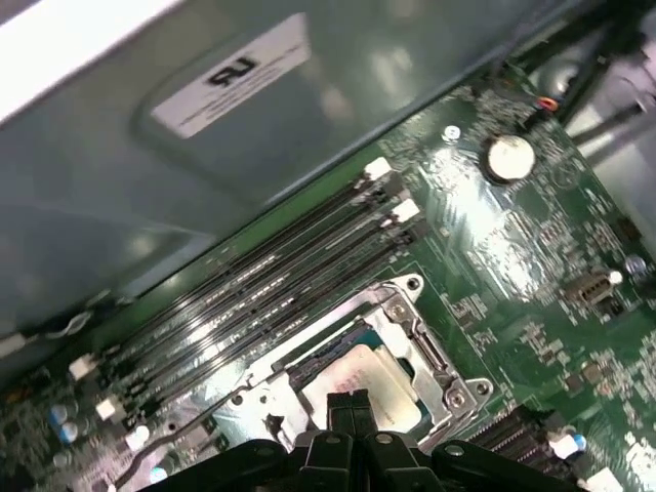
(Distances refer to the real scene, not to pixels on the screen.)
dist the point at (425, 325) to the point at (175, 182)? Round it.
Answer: approximately 12cm
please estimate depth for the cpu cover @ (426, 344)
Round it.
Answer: approximately 18cm
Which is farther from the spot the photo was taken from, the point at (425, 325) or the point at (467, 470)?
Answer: the point at (425, 325)
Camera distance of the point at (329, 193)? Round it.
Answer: approximately 18cm
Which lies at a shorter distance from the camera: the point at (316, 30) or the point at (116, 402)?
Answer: the point at (316, 30)
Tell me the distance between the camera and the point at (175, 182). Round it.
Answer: approximately 10cm
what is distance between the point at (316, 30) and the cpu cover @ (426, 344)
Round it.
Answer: approximately 14cm
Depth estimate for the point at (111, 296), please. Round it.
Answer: approximately 17cm
